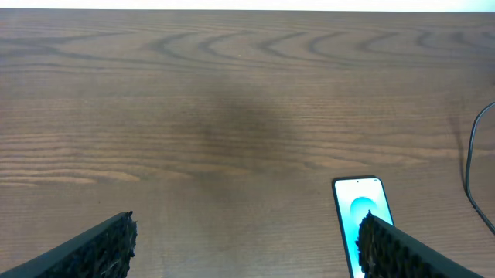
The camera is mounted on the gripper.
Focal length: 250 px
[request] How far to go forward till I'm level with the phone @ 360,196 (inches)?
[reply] 8.6 inches or so.
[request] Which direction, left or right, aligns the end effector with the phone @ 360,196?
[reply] I'd say right.
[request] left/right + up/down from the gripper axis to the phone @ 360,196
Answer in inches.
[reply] Shift 6.3 inches right and 6.4 inches down.
